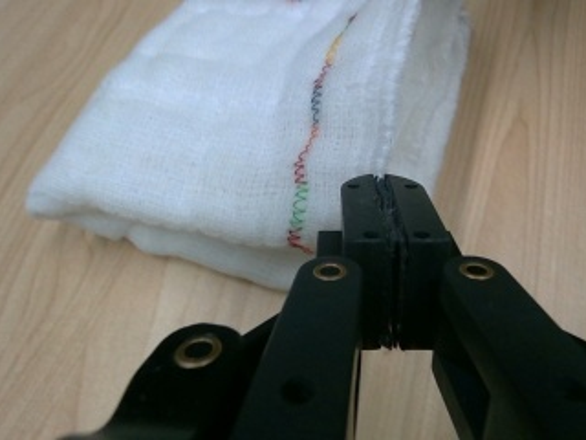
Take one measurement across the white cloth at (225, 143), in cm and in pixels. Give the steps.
Real span ≈ 13.9 cm
Endpoints: (61, 143), (444, 143)
Span in pixels = 444 - 61 = 383 px
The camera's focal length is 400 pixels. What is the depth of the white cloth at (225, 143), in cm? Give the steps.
Depth = focal length * real span / span in pixels = 400 * 13.9 / 383 = 14.5 cm
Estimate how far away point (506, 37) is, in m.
0.185
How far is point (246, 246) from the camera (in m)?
0.131
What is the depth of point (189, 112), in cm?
14.0
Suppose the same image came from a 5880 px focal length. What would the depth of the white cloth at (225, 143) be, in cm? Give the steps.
Depth = focal length * real span / span in pixels = 5880 * 13.9 / 383 = 213.4 cm
